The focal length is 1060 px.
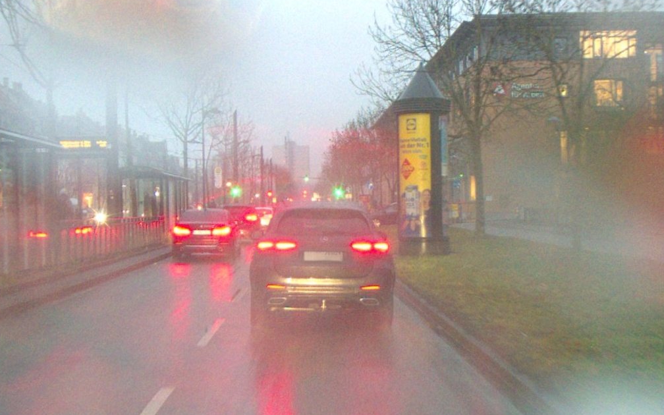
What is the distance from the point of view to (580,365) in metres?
9.09

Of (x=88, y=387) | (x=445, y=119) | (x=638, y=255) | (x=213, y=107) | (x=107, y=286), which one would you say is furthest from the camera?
(x=213, y=107)

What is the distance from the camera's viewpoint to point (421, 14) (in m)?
36.1

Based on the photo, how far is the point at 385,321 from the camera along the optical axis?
12859 millimetres

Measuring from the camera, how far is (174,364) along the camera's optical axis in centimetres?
1057

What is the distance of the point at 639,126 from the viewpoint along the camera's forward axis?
58022 millimetres

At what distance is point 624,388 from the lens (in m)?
7.97

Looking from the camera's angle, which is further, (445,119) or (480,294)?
(445,119)

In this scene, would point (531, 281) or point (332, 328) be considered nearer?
point (332, 328)

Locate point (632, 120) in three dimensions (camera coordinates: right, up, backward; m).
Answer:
(16.56, 4.59, -58.25)

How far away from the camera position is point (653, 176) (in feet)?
190

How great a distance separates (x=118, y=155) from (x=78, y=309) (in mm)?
13149

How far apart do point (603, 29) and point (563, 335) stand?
551 inches

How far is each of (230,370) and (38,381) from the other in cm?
350

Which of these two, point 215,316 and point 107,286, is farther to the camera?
point 107,286

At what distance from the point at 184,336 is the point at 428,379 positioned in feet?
9.74

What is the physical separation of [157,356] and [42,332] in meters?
2.75

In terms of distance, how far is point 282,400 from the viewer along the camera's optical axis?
1268cm

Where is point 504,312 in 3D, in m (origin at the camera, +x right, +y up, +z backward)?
(2.28, -1.32, -13.98)

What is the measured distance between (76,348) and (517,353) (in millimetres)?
4883

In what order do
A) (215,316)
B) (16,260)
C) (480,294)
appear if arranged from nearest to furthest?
(215,316), (480,294), (16,260)

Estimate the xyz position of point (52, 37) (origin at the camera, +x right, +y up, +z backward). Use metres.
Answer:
(-6.23, 3.60, -23.97)

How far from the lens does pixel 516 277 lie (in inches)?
781
